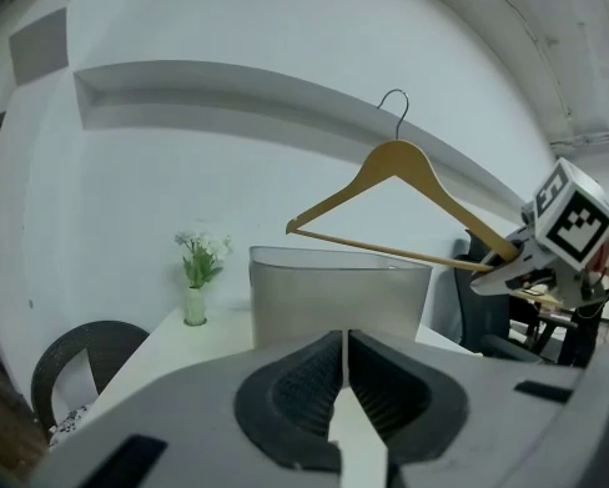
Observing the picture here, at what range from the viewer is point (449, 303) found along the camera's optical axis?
35.03 inches

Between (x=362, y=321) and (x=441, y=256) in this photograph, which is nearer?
(x=362, y=321)

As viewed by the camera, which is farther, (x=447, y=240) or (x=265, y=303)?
(x=447, y=240)

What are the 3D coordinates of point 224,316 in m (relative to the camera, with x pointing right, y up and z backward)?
(-0.256, -0.225, -0.569)

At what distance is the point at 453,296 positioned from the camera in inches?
35.20

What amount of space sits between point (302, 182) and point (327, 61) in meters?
0.43

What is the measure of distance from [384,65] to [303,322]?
2.967 feet

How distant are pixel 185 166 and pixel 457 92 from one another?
1330 mm

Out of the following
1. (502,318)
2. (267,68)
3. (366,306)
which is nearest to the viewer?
(366,306)

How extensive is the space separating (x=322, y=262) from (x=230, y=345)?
1.044 feet

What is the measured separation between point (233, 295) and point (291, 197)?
38.1 cm

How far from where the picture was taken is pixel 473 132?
66.5cm

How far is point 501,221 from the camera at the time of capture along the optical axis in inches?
40.15

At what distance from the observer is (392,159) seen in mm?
150

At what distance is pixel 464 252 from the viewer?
2.941 ft

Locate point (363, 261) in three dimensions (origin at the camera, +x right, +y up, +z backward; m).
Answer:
(0.181, -0.055, -0.556)

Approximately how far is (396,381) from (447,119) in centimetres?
103.5

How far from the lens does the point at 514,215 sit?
110.2cm

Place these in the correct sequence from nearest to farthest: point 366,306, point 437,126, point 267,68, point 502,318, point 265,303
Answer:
point 265,303 → point 366,306 → point 267,68 → point 437,126 → point 502,318

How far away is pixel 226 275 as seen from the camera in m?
0.61

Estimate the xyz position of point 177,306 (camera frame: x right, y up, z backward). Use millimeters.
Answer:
(-427, -207, -579)

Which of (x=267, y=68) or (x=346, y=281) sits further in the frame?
(x=267, y=68)

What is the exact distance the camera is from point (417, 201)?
77.5cm
